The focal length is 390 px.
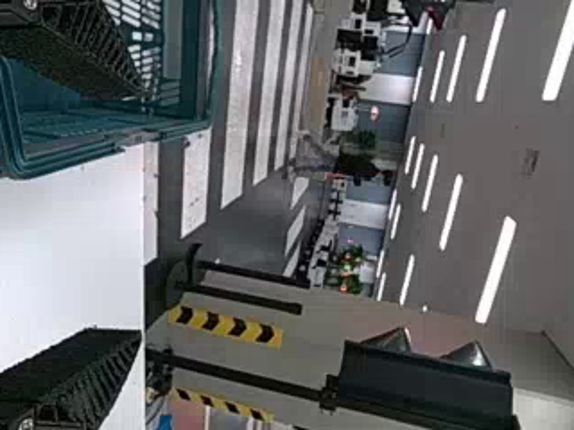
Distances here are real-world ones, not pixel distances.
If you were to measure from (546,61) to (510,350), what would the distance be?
9.333 ft

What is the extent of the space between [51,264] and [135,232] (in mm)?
180

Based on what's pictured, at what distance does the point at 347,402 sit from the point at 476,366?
1.901 ft

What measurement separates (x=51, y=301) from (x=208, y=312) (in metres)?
2.228

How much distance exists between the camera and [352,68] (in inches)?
342.09

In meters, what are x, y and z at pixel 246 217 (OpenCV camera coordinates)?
(-0.439, 0.028, 4.249)

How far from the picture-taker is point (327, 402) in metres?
1.654

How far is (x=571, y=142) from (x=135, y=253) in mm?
3522

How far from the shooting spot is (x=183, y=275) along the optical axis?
106.03 inches

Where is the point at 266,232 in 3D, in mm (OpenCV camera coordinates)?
(-282, 232, 5354)

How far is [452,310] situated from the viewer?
17.181ft

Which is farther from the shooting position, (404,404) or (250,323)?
(250,323)

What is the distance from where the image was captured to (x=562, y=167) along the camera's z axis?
3115mm

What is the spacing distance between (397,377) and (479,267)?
336.2 centimetres

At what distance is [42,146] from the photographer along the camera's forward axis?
0.827 feet

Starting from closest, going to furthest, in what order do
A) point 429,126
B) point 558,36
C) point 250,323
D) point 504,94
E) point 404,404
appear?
1. point 404,404
2. point 250,323
3. point 558,36
4. point 504,94
5. point 429,126

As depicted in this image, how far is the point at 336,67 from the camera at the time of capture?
8.670 m

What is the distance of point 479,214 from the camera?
488.5 cm

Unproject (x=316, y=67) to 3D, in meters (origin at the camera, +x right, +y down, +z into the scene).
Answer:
(0.509, -2.554, 6.673)

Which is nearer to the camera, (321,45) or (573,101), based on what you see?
(573,101)

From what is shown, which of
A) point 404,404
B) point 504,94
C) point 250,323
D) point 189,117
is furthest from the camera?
point 504,94

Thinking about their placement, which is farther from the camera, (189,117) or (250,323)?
(250,323)

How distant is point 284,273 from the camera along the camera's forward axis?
25.224 ft
